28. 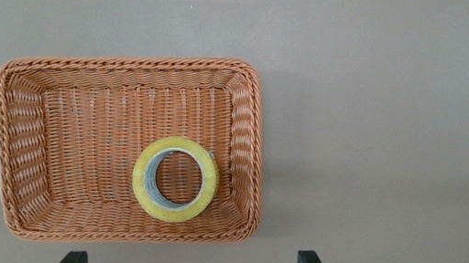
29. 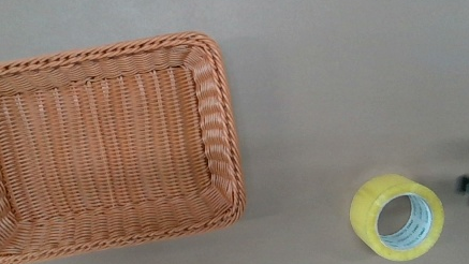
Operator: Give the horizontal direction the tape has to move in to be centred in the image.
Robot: left
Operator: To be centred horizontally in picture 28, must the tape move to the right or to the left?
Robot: right
